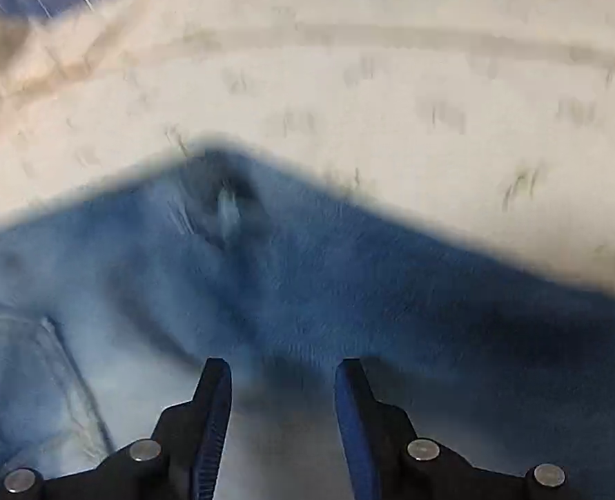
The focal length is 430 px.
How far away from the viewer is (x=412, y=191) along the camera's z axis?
163 millimetres

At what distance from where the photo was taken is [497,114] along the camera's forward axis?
0.170 meters

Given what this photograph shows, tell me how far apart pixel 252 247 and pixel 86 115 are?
207 millimetres

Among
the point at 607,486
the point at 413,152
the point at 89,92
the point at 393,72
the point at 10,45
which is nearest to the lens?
the point at 607,486

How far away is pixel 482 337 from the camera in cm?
12.3

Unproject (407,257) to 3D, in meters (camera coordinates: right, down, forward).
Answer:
(0.034, 0.002, 0.141)

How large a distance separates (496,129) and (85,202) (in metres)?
0.188

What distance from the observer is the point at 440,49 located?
0.654 feet

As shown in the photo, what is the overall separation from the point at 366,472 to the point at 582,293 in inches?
3.82

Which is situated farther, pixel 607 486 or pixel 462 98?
pixel 462 98

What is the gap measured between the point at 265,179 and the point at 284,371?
0.072 meters

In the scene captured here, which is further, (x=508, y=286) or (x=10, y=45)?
(x=10, y=45)

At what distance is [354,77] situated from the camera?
0.670 ft

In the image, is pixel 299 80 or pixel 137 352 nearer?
pixel 137 352

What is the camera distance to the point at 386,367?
0.126m

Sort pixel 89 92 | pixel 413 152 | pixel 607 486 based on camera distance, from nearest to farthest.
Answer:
pixel 607 486 → pixel 413 152 → pixel 89 92

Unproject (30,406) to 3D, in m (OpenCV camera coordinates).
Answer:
(-0.106, 0.061, 0.131)

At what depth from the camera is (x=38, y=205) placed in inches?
9.21

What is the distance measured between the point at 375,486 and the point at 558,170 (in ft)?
0.467

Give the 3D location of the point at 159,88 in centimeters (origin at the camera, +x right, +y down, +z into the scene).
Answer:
(-9.5, -10.6, 25.1)

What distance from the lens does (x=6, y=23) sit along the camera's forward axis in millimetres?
334

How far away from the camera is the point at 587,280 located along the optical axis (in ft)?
0.421

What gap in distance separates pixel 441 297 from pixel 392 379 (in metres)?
0.030
